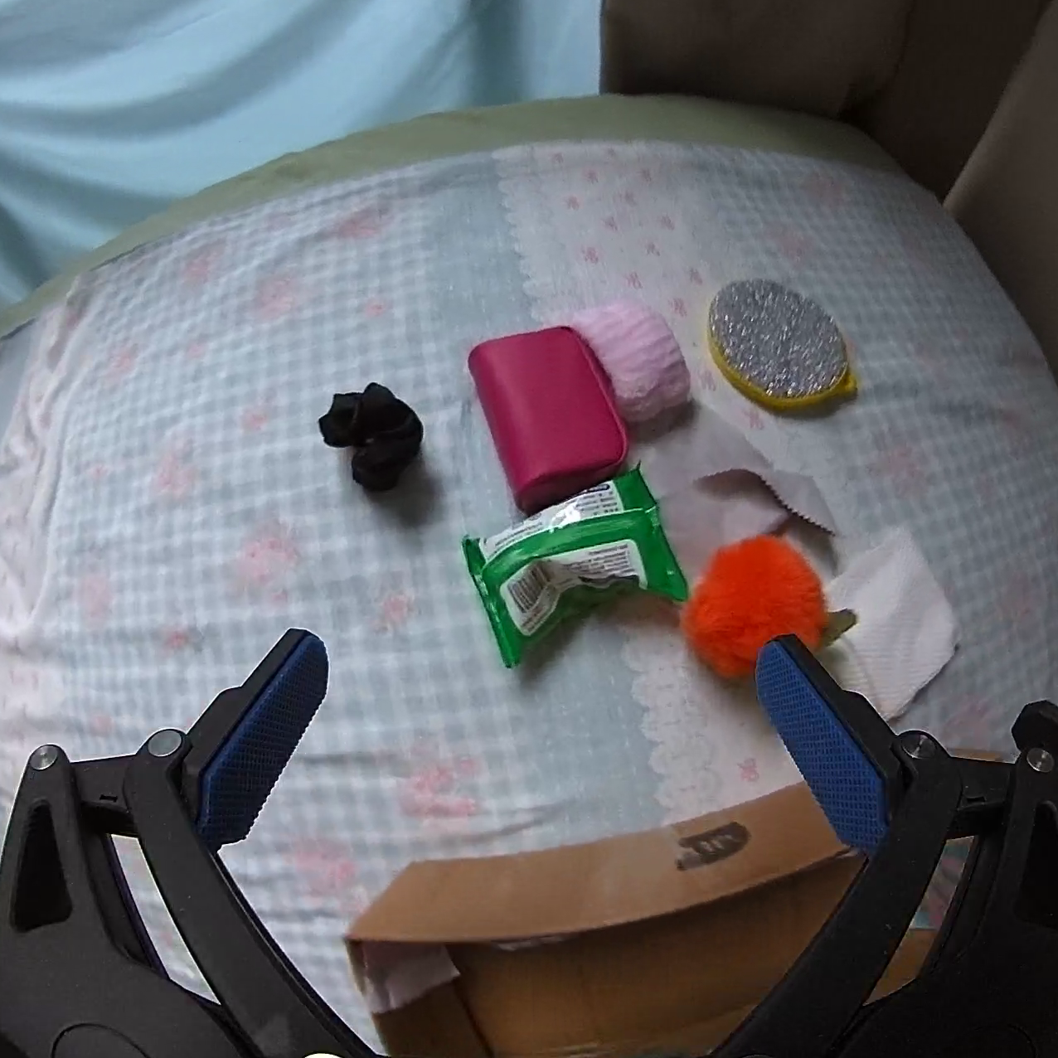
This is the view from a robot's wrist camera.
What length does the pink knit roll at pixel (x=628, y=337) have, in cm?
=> 7.5 centimetres
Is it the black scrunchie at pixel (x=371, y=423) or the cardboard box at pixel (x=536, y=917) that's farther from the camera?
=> the black scrunchie
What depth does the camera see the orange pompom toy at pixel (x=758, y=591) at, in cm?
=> 22.0 centimetres
